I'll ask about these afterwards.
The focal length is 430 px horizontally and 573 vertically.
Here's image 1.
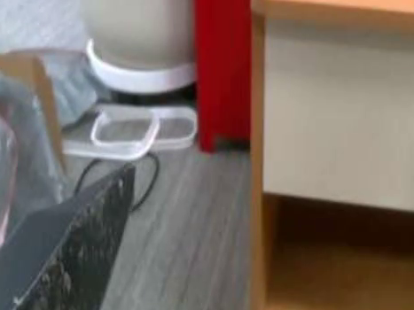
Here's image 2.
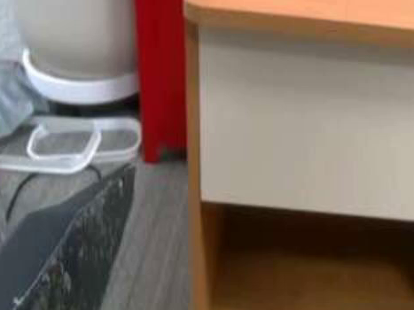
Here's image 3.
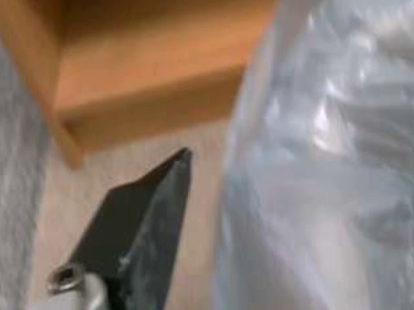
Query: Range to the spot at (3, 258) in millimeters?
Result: 480
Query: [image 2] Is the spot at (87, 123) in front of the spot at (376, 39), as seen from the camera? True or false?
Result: false
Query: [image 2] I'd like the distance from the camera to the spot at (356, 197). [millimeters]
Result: 436
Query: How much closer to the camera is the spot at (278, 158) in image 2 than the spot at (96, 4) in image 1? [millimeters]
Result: 656
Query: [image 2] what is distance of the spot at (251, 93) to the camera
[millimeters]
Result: 408
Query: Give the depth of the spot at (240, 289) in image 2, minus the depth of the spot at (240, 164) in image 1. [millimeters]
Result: -350
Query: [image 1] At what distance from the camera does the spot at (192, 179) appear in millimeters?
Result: 986
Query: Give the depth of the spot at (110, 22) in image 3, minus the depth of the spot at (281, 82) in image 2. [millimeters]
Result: 118
